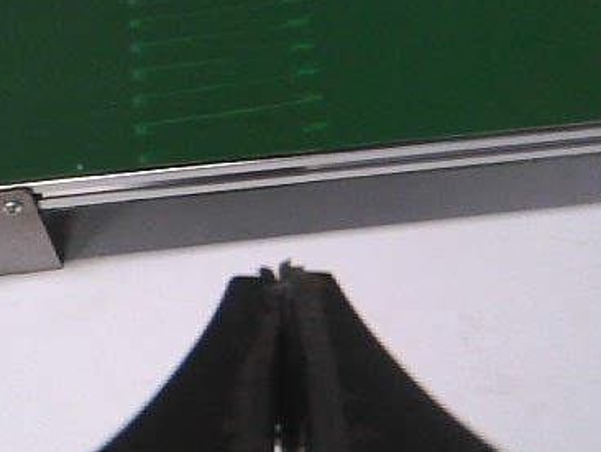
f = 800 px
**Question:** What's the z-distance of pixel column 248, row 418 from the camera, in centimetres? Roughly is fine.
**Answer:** 8 centimetres.

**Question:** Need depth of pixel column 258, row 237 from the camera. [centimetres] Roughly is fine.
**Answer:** 39 centimetres.

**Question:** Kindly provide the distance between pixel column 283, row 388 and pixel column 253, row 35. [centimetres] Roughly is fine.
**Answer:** 28 centimetres.

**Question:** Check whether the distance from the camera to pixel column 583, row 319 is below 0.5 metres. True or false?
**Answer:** True.

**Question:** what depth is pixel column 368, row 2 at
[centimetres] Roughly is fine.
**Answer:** 37 centimetres.

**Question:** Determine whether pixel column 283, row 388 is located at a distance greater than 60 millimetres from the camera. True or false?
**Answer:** True.

